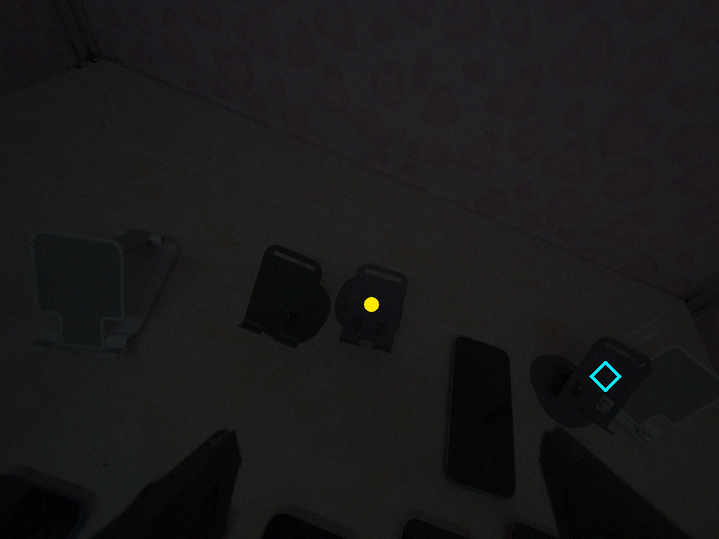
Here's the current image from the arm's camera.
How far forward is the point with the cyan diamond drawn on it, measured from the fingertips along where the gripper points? 179 mm
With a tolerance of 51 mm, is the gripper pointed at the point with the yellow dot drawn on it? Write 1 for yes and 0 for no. 0
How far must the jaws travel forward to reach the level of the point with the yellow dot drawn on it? 223 mm
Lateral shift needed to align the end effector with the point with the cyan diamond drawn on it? 229 mm right
